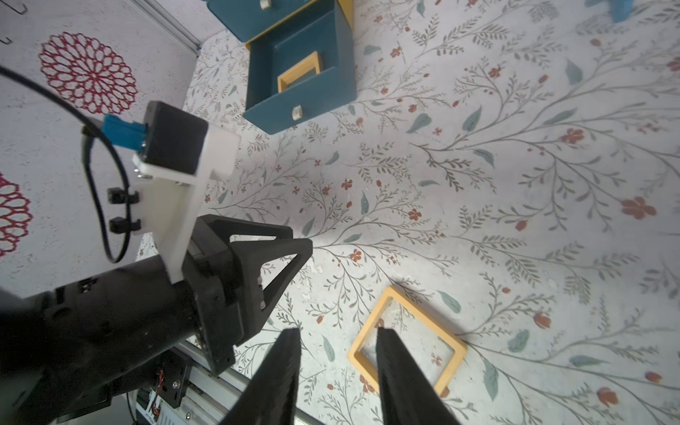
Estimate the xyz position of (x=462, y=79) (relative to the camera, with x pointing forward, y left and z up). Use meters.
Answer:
(0.300, -0.159, 0.152)

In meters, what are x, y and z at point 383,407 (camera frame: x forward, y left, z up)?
(0.088, -0.017, -0.069)

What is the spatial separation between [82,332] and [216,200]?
15.78 inches

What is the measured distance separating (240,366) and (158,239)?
0.968 ft

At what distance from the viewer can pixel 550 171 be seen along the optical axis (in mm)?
234

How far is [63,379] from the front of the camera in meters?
0.10

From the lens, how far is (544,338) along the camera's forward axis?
0.681 ft

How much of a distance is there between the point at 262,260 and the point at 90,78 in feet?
2.51

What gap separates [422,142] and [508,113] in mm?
93

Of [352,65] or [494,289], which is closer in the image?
[494,289]

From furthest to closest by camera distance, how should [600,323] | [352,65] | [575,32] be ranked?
[352,65]
[575,32]
[600,323]

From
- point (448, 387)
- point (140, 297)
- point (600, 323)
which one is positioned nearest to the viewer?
point (140, 297)

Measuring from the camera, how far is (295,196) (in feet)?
1.28

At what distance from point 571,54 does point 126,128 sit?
39.3 centimetres

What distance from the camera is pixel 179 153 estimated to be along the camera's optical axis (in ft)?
0.42

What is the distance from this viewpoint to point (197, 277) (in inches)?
5.39

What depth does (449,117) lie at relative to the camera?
0.30 m

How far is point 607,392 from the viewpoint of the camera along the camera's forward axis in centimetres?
18.3

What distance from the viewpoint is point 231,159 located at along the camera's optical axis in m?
0.15

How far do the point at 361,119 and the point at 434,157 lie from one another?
0.13 meters

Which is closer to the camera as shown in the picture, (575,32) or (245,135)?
(575,32)

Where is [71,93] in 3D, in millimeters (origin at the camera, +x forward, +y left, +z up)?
(555, 624, 250)

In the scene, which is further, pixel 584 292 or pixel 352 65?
pixel 352 65
